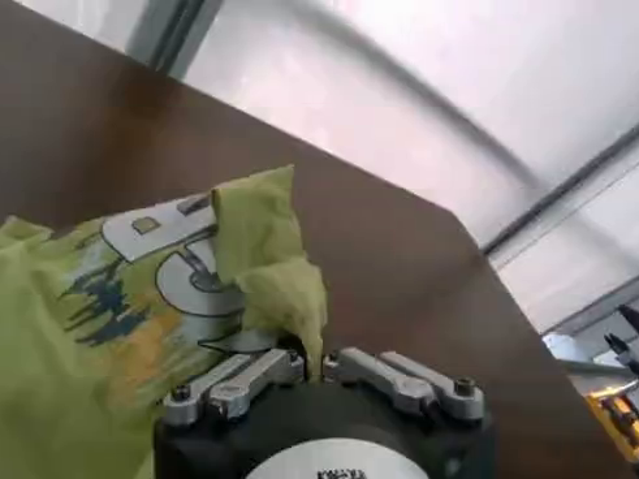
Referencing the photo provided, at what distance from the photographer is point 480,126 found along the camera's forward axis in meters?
0.98

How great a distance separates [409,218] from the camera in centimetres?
69.0

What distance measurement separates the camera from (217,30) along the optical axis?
686mm

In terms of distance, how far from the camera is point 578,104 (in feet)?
3.21

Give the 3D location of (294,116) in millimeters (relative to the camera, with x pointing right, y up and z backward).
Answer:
(-51, 244, -852)

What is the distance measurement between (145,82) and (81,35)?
3.28 inches

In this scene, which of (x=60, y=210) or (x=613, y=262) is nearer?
(x=60, y=210)

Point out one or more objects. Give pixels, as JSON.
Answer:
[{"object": "printed graphic", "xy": [155, 267]}]

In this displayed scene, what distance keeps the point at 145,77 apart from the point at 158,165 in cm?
15.7

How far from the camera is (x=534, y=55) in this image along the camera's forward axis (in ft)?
2.87

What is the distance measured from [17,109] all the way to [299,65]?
0.53 m

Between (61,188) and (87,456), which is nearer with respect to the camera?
(87,456)

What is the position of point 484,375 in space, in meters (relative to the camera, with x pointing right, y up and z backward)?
(0.190, -0.157, -0.510)

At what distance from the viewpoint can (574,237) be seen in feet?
4.05

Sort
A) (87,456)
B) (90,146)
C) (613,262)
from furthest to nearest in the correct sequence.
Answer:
(613,262) > (90,146) > (87,456)

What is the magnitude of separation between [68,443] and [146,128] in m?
0.31

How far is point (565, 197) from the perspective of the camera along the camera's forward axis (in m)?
1.15

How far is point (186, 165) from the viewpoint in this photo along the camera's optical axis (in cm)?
41.8
